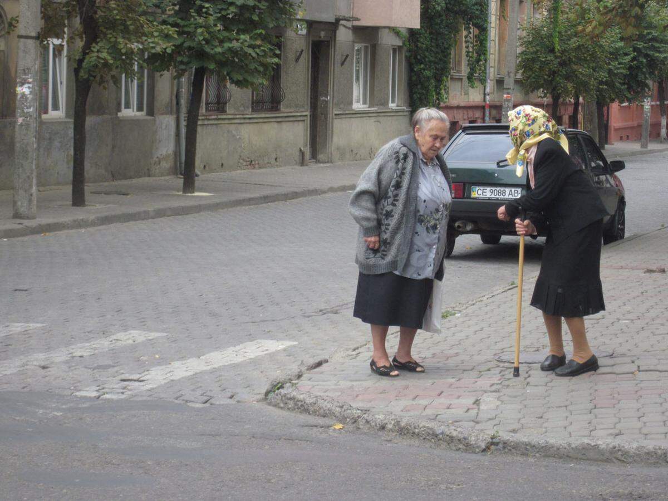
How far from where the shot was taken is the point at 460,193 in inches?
505

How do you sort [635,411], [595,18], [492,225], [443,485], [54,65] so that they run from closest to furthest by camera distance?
[443,485] < [635,411] < [492,225] < [595,18] < [54,65]

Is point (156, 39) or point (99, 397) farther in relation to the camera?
point (156, 39)

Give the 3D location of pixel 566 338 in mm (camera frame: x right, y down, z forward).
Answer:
(1667, 629, 7945)

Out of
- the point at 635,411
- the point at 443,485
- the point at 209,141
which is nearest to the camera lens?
the point at 443,485

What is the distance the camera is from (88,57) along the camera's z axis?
16.0 meters

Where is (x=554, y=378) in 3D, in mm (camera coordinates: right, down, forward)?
(1331, 772, 6699)

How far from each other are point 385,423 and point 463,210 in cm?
717

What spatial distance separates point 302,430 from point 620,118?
5088cm

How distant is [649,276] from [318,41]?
1973 centimetres

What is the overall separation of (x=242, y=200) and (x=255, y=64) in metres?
2.36

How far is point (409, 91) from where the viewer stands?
34469 mm

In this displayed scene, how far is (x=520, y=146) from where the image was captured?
21.8 ft

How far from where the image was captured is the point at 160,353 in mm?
7789

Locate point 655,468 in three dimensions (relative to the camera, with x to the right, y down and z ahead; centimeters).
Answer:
(150, 102, 516)

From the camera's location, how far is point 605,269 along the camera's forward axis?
11883 millimetres

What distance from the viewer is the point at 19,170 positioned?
14945mm

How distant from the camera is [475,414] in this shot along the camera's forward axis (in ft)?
19.2

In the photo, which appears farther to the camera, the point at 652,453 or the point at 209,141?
the point at 209,141

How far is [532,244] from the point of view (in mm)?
14852

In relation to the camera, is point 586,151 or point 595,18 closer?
point 586,151

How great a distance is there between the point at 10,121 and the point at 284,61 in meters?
10.2

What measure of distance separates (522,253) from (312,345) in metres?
2.08
